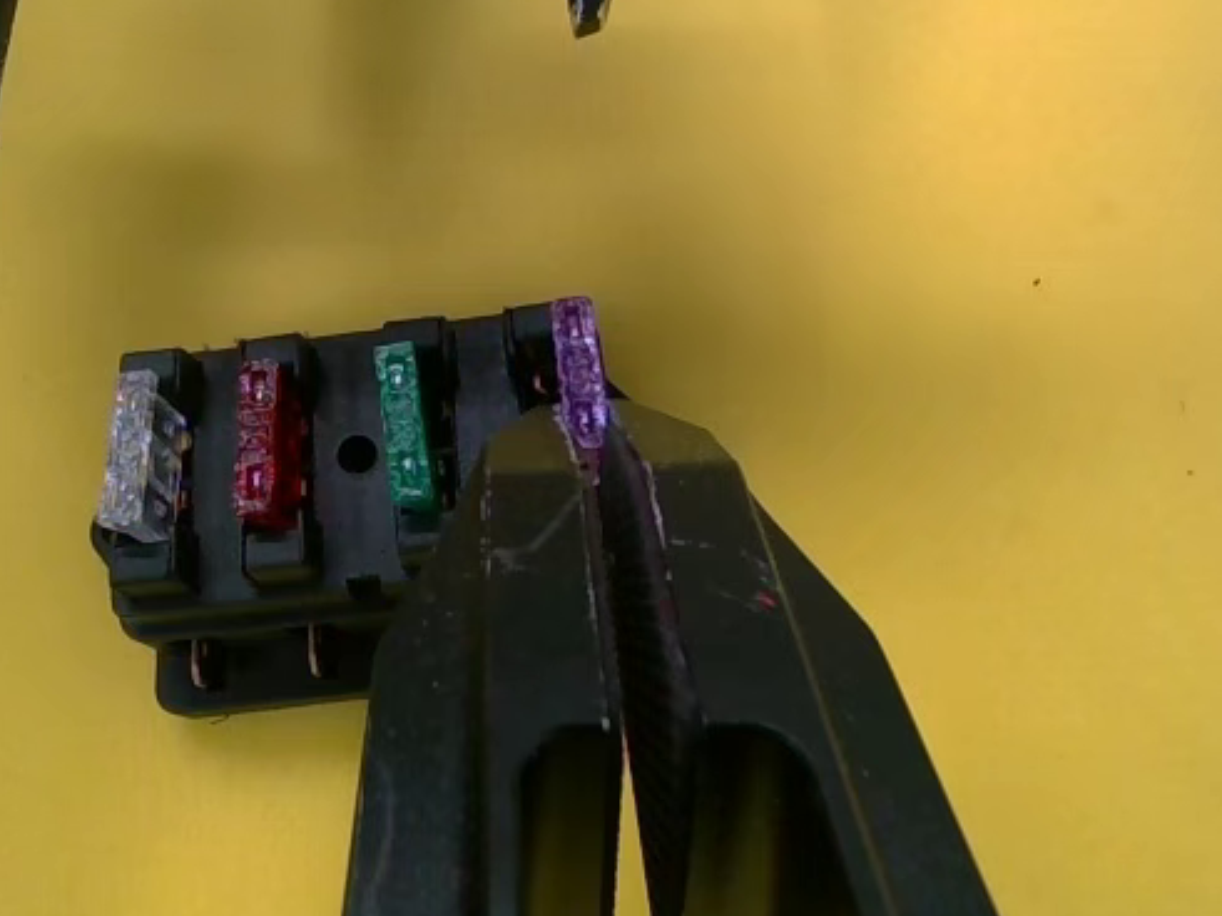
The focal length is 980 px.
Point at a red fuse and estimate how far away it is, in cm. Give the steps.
Pixel: (270, 424)
Endpoints: (267, 529), (273, 362)
Size in pixels = √((273 − 267)² + (529 − 362)²) = 167 px
Actual size ≈ 2.0 cm
Distance = focal length × actual size / size in pixels = 980 × 2.0 / 167 = 11.7 cm
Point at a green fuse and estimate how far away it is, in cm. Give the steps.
Pixel: (409, 461)
Endpoints: (395, 344), (415, 509)
Size in pixels = √((415 − 395)² + (509 − 344)²) = 166 px
Actual size ≈ 2.0 cm
Distance = focal length × actual size / size in pixels = 980 × 2.0 / 166 = 11.8 cm
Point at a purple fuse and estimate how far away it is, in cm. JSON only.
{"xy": [586, 411], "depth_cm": 10.0}
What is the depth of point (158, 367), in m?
0.120
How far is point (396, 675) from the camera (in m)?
0.063
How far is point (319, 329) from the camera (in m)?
0.152
